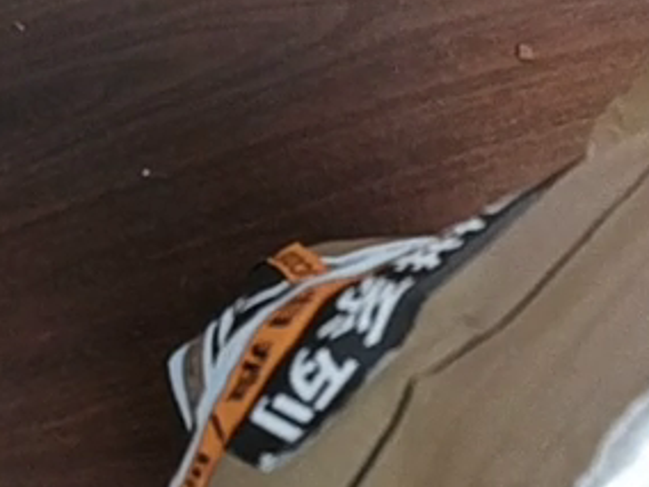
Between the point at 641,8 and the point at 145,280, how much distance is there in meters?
0.325

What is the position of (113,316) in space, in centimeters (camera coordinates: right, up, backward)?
(-10.0, -3.4, -35.3)

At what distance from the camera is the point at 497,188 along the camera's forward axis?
1.273 ft

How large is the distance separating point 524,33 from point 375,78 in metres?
0.092

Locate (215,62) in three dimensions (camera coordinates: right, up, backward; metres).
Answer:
(-0.054, 0.093, -0.385)

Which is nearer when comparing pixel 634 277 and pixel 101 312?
pixel 634 277

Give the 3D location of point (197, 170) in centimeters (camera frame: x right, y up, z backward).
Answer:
(-6.2, 3.6, -37.2)

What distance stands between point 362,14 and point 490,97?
80 millimetres

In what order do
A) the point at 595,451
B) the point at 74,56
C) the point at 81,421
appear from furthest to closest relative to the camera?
the point at 74,56 → the point at 81,421 → the point at 595,451

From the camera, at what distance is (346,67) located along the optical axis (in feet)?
1.288

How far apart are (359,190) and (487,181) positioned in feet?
0.220

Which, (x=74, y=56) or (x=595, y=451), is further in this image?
(x=74, y=56)

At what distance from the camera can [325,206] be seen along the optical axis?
1.232 ft

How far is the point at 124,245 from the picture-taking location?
0.361m

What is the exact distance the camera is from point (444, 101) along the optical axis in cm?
39.5

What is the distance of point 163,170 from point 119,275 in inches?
2.21

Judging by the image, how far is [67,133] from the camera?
1.211 feet

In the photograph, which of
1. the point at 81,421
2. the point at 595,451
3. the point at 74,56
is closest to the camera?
the point at 595,451

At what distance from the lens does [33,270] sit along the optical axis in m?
0.353

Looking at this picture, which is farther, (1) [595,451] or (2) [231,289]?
(2) [231,289]

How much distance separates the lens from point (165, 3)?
0.390 metres

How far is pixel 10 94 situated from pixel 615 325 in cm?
37.0

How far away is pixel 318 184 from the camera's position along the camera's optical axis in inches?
14.87
